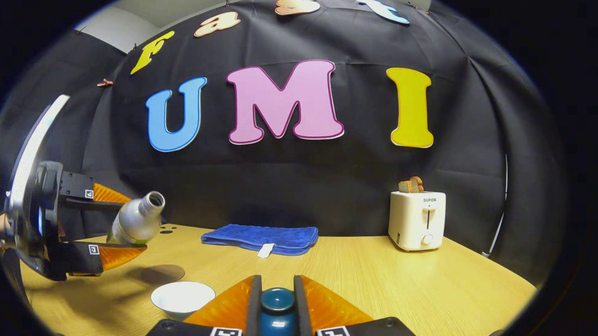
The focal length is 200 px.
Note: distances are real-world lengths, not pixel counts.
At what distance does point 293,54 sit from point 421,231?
719 millimetres

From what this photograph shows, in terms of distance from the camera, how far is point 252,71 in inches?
24.02

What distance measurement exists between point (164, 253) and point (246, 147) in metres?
0.470

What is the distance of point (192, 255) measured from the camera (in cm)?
41.9

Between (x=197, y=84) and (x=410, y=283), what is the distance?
949 mm

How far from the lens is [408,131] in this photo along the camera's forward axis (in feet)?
1.745

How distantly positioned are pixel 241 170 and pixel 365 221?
46.7 centimetres

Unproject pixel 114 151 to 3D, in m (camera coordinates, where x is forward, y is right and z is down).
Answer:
(0.744, -1.035, -0.163)

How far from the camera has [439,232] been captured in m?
0.355

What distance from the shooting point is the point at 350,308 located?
0.078 metres

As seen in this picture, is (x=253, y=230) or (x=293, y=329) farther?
(x=253, y=230)

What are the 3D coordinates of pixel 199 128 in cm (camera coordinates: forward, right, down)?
(66.2, -37.0, -18.4)

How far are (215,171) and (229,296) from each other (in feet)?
2.108

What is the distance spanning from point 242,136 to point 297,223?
15.29 inches

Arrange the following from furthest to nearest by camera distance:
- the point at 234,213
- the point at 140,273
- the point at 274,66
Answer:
the point at 234,213
the point at 274,66
the point at 140,273

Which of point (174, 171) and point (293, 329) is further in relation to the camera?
point (174, 171)

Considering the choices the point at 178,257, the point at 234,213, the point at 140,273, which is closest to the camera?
the point at 140,273

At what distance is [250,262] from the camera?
40.8 centimetres

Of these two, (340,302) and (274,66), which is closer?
(340,302)

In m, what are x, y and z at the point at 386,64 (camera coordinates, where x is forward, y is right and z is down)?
(0.529, 0.305, -0.406)

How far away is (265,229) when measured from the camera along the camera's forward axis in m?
0.644

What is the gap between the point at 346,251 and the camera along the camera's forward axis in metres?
0.468

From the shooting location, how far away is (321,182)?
0.618 m
